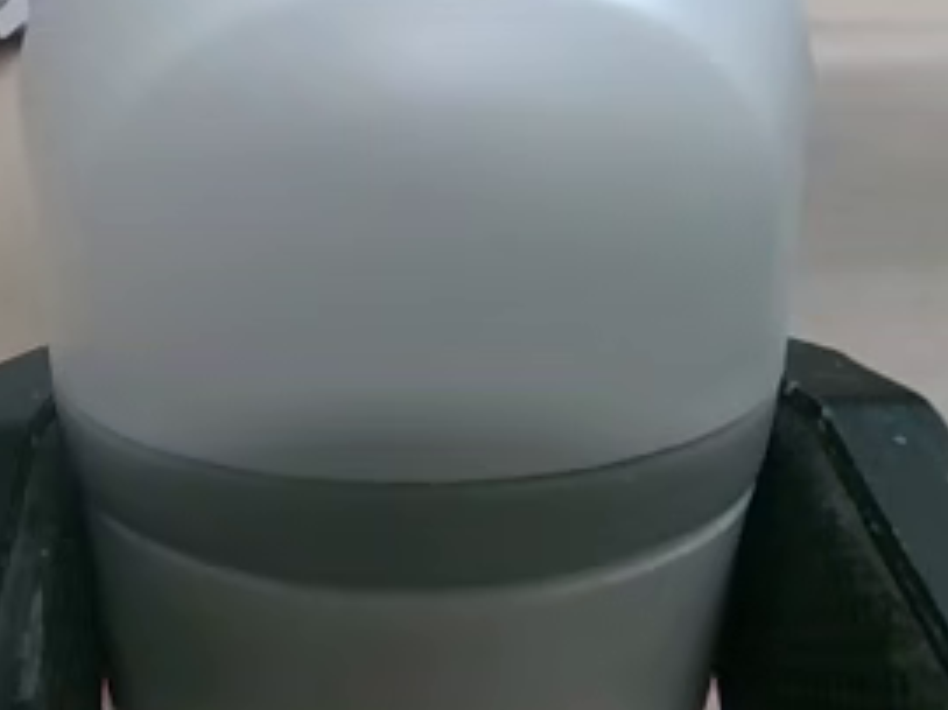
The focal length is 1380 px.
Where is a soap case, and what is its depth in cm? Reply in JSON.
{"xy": [407, 355], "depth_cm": 6.5}
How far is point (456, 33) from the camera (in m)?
0.06
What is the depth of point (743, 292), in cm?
6.8
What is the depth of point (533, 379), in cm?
6.5
